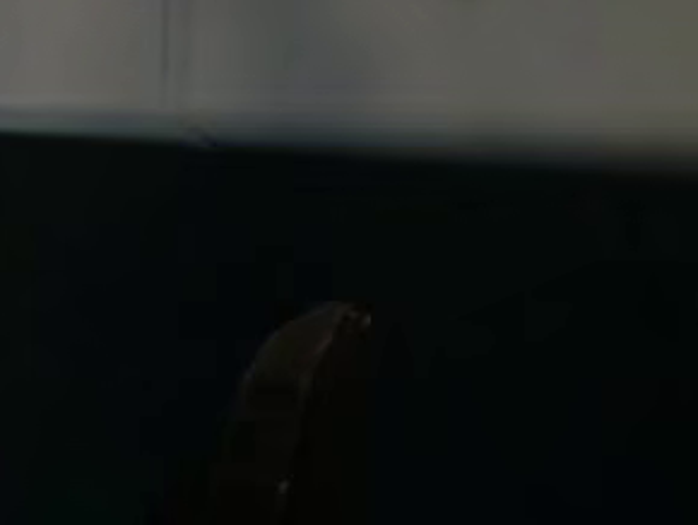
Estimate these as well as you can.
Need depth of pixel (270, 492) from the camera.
3.0 inches

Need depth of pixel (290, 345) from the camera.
3.8 inches

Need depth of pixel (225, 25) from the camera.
30.9 inches

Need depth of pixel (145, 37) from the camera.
31.8 inches

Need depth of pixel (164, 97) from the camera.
31.5 inches

